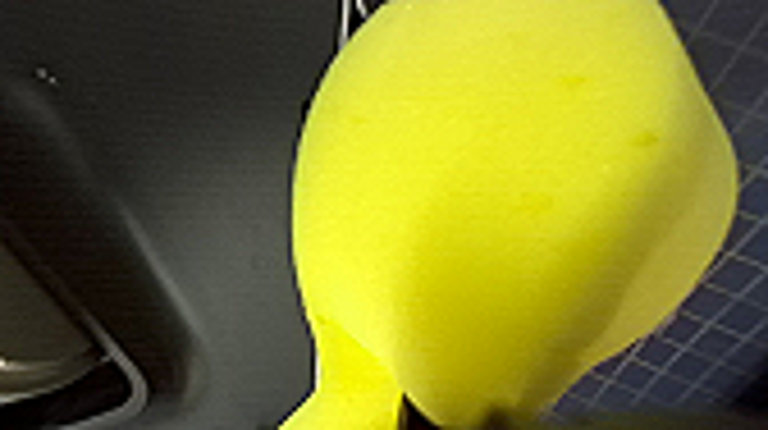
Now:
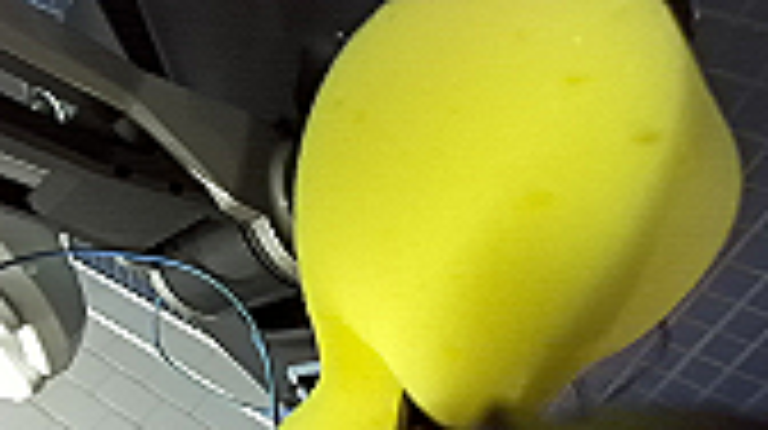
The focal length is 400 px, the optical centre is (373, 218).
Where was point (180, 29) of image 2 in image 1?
out of view
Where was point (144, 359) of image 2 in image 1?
out of view
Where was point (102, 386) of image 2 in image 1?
out of view
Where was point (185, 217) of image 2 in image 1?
out of view
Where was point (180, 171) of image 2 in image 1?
out of view
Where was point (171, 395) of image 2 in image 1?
out of view
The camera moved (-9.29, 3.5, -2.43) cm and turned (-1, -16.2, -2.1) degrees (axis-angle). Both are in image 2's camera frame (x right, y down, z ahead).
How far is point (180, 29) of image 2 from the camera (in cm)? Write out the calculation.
Same point in image 1: out of view, so can't triangulate
Depth by eye ≈ 38.6 cm
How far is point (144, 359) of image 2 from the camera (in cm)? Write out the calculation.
Same point in image 1: out of view, so can't triangulate
Depth by eye ≈ 107.6 cm
